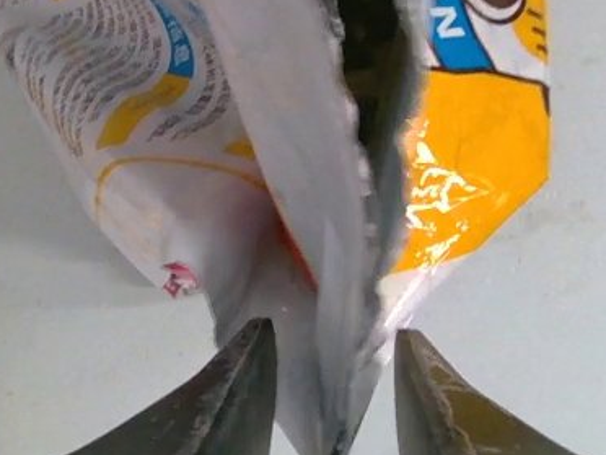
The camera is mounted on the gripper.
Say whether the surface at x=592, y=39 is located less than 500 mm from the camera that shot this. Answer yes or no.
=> yes
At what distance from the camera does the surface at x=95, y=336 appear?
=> It's about 383 mm away.
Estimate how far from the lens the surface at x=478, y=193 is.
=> Approximately 164 mm.
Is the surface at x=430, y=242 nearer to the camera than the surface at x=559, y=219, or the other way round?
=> Looks like the surface at x=430, y=242.
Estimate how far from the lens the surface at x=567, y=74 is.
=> 331 mm, roughly.
